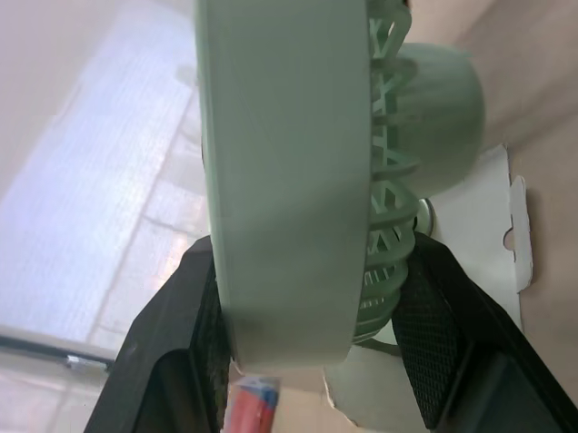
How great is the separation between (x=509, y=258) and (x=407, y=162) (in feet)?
0.598

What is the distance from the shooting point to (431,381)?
67mm

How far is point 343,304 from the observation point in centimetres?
6.5

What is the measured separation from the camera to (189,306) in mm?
61

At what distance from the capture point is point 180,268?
2.74 inches

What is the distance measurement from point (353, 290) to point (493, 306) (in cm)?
2.5

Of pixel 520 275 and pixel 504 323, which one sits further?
pixel 520 275

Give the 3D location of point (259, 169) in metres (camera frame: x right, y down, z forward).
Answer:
(-0.005, -0.007, 0.055)

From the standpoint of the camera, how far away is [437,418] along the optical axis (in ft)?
0.216

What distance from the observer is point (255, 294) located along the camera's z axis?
6.2 cm

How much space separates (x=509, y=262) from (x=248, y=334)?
0.644 ft

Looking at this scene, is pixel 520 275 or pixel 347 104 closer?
pixel 347 104

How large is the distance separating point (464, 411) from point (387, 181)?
0.043 meters

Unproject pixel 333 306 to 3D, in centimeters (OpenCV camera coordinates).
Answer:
(0.8, 1.6, 6.5)

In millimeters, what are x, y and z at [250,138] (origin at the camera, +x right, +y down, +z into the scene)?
(-6, -12, 54)

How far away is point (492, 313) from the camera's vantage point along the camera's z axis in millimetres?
61

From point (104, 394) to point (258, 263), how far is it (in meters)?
0.030

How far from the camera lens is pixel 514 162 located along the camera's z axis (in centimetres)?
23.1

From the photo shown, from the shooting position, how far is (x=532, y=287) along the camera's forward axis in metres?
0.189

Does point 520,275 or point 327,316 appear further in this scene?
point 520,275

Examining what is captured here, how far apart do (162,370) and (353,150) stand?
0.147 ft
